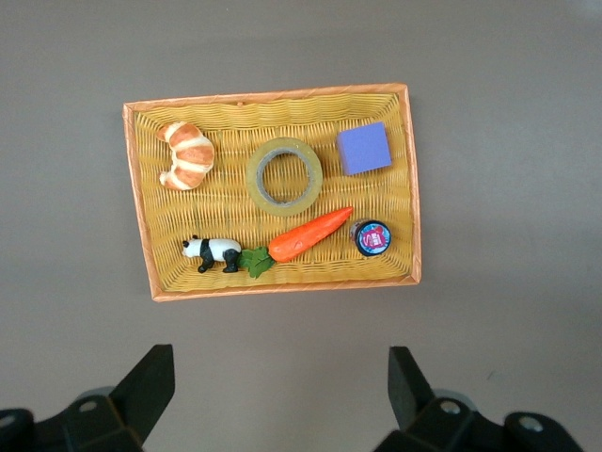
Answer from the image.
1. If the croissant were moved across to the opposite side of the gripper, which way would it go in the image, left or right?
Right
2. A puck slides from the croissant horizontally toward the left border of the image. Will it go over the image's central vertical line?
No
